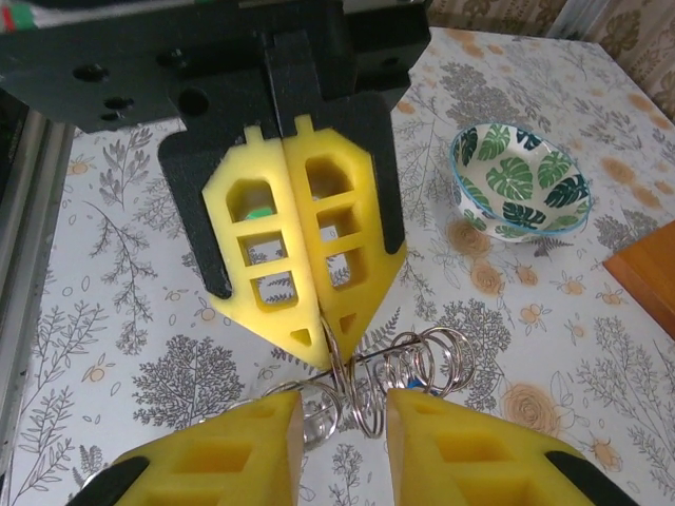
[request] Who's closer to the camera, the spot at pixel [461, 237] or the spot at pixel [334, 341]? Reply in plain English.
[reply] The spot at pixel [334, 341] is closer.
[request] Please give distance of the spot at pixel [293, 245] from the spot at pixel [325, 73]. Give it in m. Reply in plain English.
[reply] roughly 0.039 m
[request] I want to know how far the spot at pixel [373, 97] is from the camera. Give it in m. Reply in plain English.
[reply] Estimated at 0.092 m.
